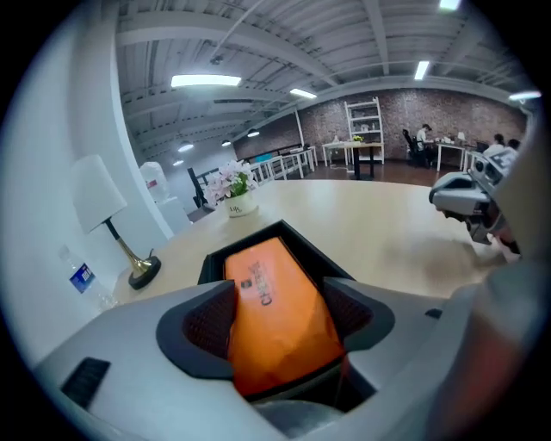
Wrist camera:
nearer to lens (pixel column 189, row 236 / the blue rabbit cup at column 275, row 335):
blue rabbit cup not found
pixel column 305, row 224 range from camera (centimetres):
33.9
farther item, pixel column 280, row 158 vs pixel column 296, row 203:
pixel column 280, row 158
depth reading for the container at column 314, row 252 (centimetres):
13.3
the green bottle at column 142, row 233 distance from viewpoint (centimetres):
no green bottle in view
